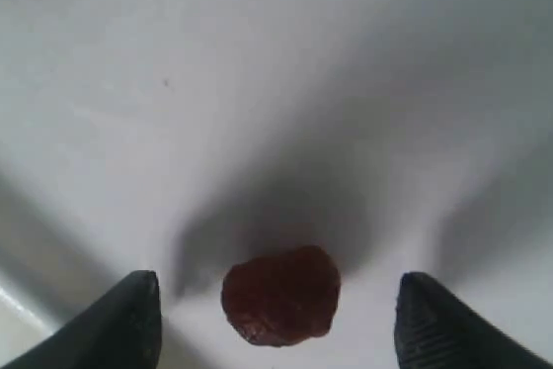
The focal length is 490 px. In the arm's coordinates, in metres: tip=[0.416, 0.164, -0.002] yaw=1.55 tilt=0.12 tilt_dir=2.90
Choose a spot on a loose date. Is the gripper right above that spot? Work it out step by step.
Loose date: pixel (281, 295)
Where the gripper would land: (284, 308)
Error right in the image ≈ -0.001 m
Error up in the image ≈ 0.008 m
Image right, in the arm's axes = (cos(yaw), sin(yaw)) = (cos(1.55), sin(1.55)) = (0.021, 1.000)
Image up, in the arm's axes = (-sin(yaw), cos(yaw)) = (-1.000, 0.021)
Move = error right * image right + error up * image up = -0.001 * (0.021, 1.000) + 0.008 * (-1.000, 0.021) = (-0.008, -0.001) m
Target = tip + move = (0.416, 0.164) + (-0.008, -0.001) = (0.408, 0.163) m
Length of the move = sqrt((-0.008)^2 + (-0.001)^2) = 0.008 m
Lined up (within 0.02 m)? 0.008 < 0.02, so yes
